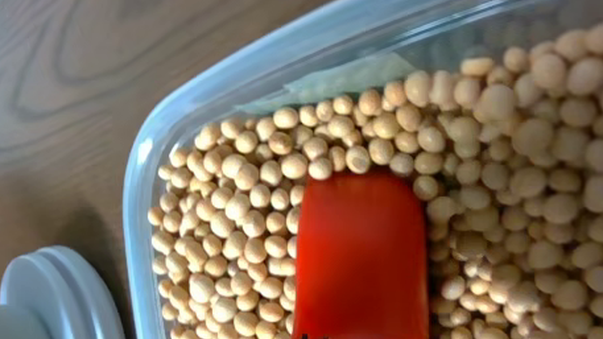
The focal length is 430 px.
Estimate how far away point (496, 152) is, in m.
0.096
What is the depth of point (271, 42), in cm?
10.0
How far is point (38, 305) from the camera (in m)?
0.289
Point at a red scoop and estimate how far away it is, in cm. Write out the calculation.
Location: (362, 268)
Edges: (298, 280), (425, 275)
Span in the image = √((425 − 298)² + (280 − 275)²) = 127 px
True span ≈ 3.2 cm
Depth = focal length × true span ÷ span in the image = 430 × 3.2 ÷ 127 = 10.8 cm
